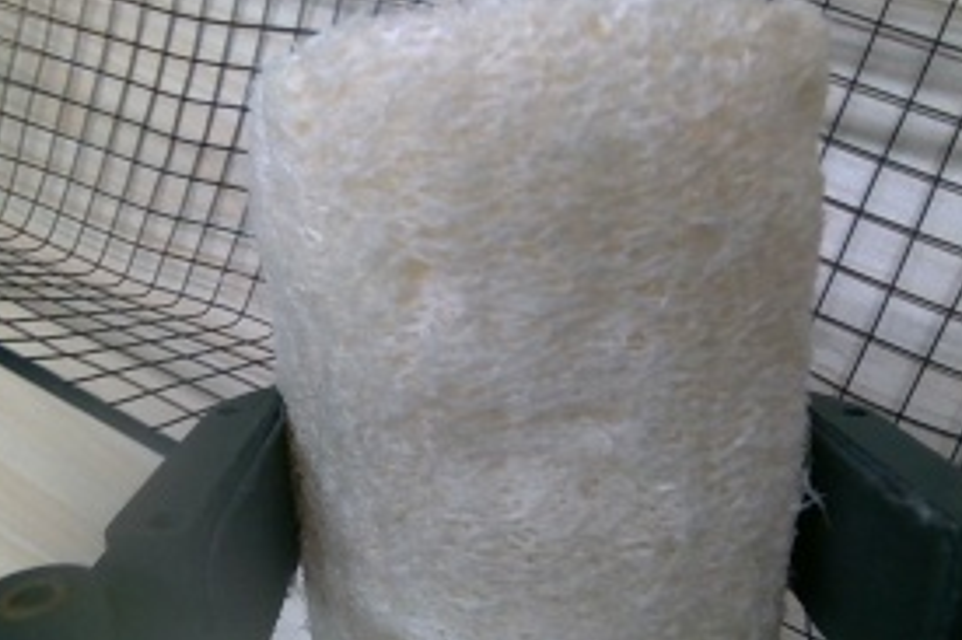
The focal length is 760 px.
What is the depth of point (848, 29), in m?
0.173
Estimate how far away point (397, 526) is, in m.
0.069
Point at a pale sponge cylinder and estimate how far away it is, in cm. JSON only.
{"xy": [540, 173], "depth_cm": 5.4}
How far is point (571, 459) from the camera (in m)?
0.061
